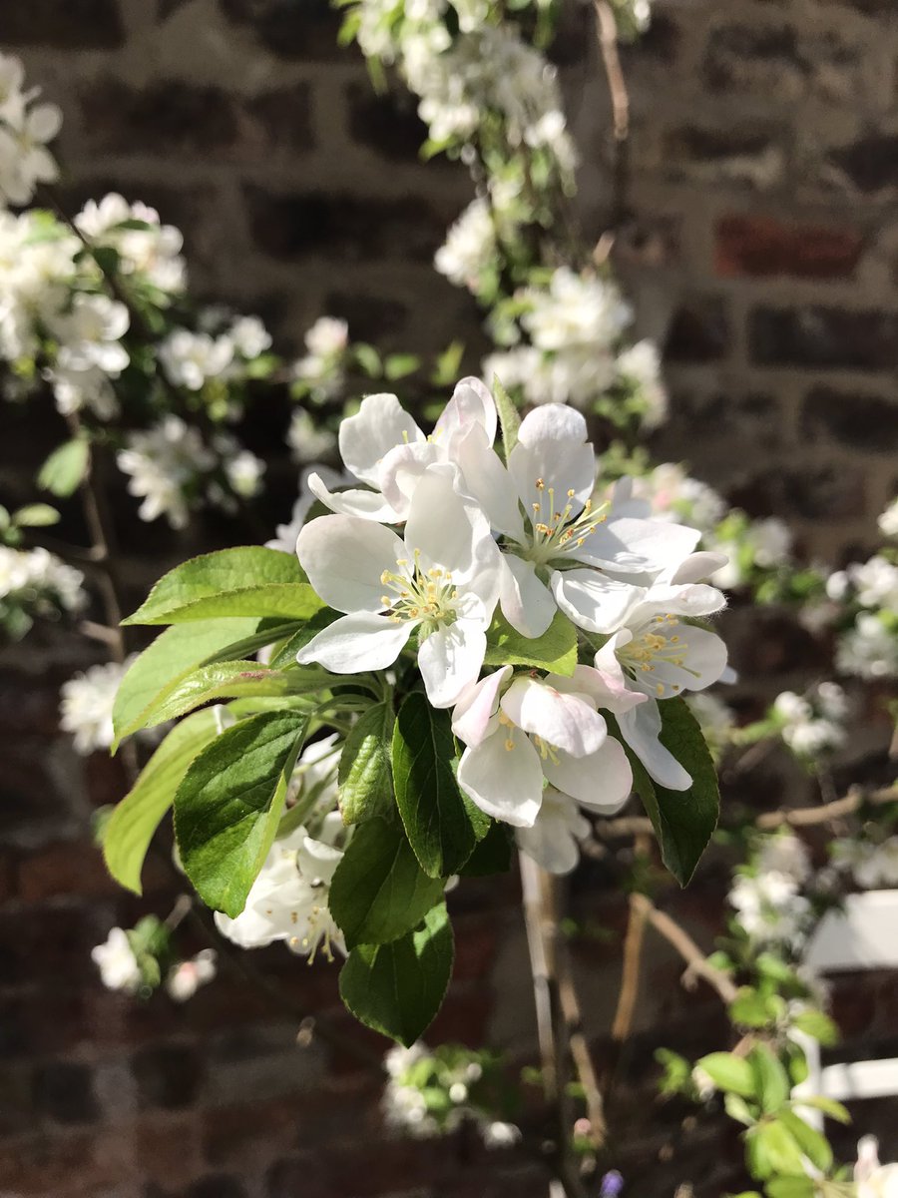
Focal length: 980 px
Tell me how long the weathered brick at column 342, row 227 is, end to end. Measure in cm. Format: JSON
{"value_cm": 20.0}
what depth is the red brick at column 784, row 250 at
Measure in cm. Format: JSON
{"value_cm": 113.4}
